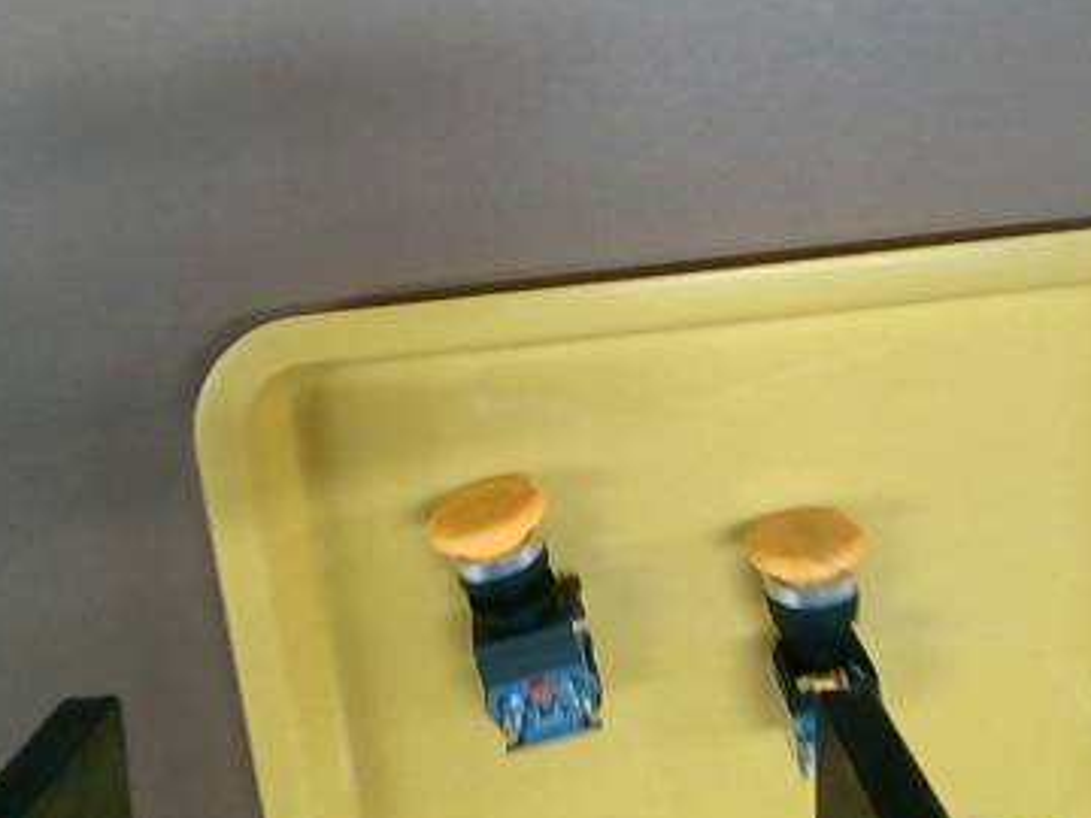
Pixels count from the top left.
Toward the yellow-capped button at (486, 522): must the yellow tray at (1050, 416) shift left or right in the frame?
(A) left (B) right
=> (A)
Looking at the gripper camera image, is the yellow-capped button narrower than 54 mm?
(A) No (B) Yes
=> (B)
